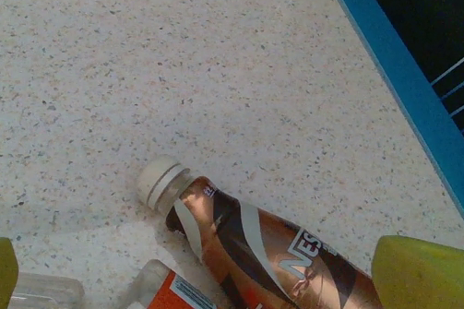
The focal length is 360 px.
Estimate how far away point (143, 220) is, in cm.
22.3
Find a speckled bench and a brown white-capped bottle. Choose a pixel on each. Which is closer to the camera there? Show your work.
Speckled bench: pixel (123, 34), depth ≈ 29.9 cm
Brown white-capped bottle: pixel (269, 250), depth ≈ 17.6 cm
Comparison: 17.6 < 29.9
Answer: brown white-capped bottle
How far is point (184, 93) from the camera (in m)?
0.280
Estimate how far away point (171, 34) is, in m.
0.310
